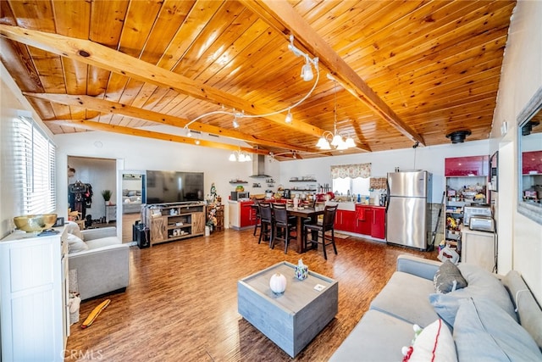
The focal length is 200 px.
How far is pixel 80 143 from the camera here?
13.9 ft

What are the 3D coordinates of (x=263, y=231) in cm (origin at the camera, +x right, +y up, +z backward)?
(-17, -124, -494)

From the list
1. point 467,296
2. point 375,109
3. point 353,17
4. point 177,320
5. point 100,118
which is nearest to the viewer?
point 467,296

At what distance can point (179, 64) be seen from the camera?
2135mm

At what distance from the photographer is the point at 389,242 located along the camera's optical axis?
15.8 feet

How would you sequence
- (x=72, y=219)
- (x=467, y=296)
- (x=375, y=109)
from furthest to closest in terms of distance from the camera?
1. (x=72, y=219)
2. (x=375, y=109)
3. (x=467, y=296)

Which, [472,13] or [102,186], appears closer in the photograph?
[472,13]

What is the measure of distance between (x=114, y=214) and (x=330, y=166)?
7659 millimetres

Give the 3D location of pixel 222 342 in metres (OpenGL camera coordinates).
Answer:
(-0.45, -1.49, -1.88)

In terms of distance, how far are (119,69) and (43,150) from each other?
2.48 m

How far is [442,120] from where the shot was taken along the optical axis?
362 cm

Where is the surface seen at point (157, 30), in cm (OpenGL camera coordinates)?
(-90, 119, -161)

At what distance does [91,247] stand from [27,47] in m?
2.63

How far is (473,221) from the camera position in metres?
2.84

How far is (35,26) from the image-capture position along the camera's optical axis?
4.60 feet

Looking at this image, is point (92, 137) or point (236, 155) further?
point (236, 155)

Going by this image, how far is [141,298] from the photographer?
2.57m

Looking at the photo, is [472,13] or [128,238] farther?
[128,238]

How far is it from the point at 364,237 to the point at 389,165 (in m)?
2.02

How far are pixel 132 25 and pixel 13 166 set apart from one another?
167 cm

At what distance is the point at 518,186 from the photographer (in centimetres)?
145

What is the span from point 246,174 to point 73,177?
218 inches

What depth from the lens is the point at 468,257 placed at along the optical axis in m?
2.83
